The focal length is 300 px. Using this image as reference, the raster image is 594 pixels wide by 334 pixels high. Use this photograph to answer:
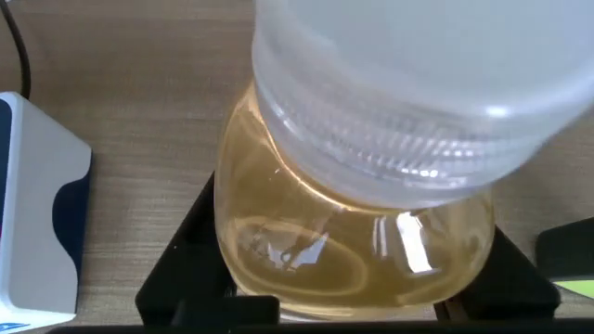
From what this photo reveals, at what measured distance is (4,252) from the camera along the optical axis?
137mm

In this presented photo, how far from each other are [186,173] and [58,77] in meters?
0.146

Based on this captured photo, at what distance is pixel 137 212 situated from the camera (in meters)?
0.205

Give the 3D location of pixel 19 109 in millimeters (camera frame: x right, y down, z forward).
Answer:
(-146, -30, 158)

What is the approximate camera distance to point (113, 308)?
17.8 centimetres

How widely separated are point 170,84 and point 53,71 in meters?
0.098

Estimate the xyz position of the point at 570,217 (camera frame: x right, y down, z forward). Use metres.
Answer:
(0.204, 0.039, 0.221)

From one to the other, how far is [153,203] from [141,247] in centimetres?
3.0

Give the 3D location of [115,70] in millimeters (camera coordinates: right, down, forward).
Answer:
(-156, -82, 260)

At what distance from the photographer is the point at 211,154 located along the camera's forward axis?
23.0 cm

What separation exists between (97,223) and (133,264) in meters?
0.039

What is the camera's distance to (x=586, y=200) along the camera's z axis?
0.229 meters

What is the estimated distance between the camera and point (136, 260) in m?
0.191

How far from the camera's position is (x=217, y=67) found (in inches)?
10.69

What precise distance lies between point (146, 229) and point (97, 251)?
1.22 inches

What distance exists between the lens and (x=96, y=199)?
0.205 metres

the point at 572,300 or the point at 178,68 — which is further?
the point at 178,68

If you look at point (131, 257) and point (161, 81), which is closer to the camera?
point (131, 257)

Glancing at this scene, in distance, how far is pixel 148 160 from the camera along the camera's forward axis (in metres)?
0.223

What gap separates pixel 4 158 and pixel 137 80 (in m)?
0.129
